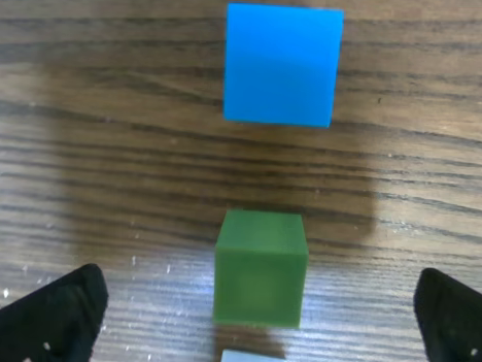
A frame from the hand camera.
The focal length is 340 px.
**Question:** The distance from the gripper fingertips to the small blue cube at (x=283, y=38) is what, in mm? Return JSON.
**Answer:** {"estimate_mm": 67}

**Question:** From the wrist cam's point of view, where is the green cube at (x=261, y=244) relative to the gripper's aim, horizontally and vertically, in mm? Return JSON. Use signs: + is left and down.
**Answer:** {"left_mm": -1, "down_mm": -13}

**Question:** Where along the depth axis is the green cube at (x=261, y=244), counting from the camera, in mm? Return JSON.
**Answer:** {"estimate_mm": 95}

